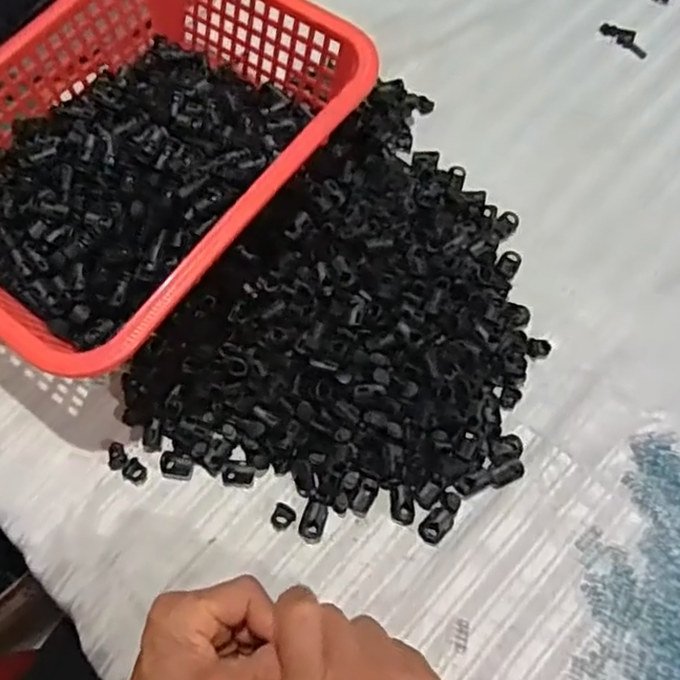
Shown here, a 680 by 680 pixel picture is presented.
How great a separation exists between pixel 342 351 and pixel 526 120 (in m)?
0.266

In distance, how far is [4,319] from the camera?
35.5 centimetres

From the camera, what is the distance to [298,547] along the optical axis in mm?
400

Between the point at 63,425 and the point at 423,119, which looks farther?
the point at 423,119

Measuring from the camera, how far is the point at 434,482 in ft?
1.374

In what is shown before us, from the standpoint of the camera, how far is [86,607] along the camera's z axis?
1.208 feet

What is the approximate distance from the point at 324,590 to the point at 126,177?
295 mm

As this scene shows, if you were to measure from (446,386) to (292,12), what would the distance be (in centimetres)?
27.6

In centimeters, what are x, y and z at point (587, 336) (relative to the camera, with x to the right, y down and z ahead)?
(16.1, -0.3, 47.6)

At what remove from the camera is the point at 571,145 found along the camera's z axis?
54.4cm

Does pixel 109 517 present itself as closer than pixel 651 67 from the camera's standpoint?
Yes

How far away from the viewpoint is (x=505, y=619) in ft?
1.298

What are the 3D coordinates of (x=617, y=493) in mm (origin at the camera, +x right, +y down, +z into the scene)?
(162, 91, 430)

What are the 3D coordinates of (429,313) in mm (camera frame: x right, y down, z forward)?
(54, -17, 435)

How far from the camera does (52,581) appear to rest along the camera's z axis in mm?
372

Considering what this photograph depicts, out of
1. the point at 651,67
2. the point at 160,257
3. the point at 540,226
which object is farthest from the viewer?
the point at 651,67

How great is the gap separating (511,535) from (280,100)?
339 mm

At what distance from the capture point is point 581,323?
18.91 inches

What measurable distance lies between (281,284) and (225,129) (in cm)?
12.8

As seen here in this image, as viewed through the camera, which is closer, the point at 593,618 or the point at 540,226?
the point at 593,618

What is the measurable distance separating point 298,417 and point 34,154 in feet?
0.837

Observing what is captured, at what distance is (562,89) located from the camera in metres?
0.566

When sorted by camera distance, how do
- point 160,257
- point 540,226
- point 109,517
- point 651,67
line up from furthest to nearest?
1. point 651,67
2. point 540,226
3. point 160,257
4. point 109,517
